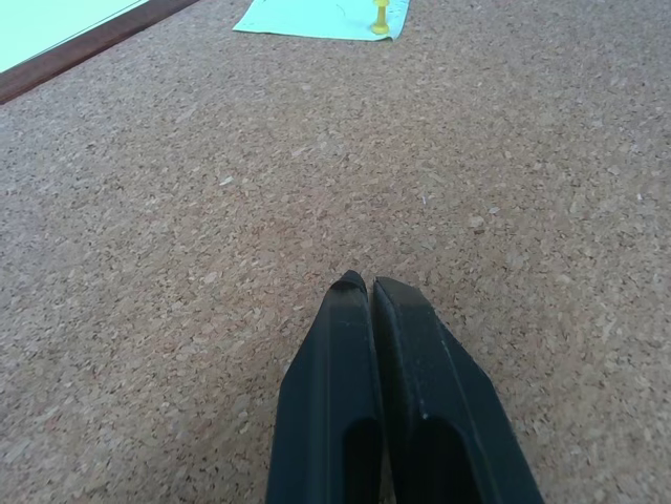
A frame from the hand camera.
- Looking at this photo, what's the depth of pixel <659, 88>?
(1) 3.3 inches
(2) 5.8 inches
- 2
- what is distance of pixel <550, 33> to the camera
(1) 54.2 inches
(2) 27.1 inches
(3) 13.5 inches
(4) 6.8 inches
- 4
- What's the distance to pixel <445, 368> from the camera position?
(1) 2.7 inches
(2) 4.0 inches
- 1
